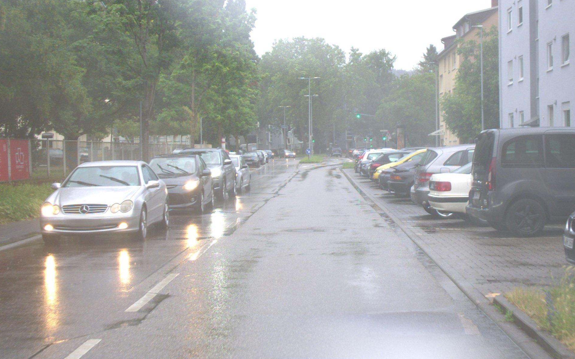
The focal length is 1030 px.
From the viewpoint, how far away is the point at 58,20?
38.7 m

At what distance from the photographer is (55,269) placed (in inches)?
673

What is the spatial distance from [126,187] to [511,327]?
10228mm

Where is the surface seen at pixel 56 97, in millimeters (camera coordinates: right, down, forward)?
(-8075, -2856, 36132)

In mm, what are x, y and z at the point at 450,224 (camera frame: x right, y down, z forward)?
(2987, 817, 18913)

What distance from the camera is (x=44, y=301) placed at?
10.2 m

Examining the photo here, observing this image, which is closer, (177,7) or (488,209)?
(488,209)

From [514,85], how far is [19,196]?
124 ft

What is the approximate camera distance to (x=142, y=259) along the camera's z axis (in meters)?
17.2

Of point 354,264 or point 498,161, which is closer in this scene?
point 354,264

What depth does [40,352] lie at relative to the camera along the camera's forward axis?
24.9ft

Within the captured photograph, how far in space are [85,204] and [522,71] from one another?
132 ft

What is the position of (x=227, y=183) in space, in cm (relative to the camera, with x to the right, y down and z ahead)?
(-182, 11, 3101)

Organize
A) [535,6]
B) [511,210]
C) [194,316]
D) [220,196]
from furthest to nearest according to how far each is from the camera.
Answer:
1. [535,6]
2. [220,196]
3. [511,210]
4. [194,316]

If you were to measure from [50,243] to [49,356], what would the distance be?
10.1 meters

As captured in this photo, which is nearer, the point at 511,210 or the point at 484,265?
the point at 484,265

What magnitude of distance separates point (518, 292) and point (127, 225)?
350 inches

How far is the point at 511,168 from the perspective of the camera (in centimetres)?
1661

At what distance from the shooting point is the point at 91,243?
17.0 metres

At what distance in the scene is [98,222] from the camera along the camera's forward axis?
55.8 ft

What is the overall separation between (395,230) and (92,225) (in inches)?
205

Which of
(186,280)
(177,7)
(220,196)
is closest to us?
(186,280)

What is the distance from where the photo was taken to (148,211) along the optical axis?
17.3m
